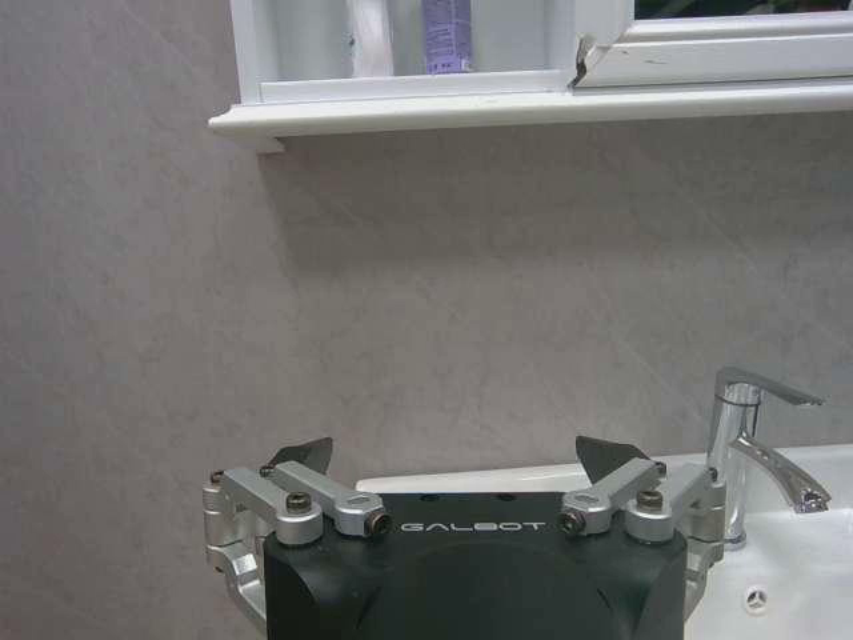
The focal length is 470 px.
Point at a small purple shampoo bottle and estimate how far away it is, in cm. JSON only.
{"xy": [443, 54], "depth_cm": 40.7}
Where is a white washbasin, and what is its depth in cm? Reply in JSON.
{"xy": [783, 587], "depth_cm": 45.5}
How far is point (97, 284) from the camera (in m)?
0.485
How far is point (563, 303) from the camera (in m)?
0.511
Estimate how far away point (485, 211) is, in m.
0.489
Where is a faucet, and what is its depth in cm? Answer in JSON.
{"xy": [739, 390], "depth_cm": 44.8}
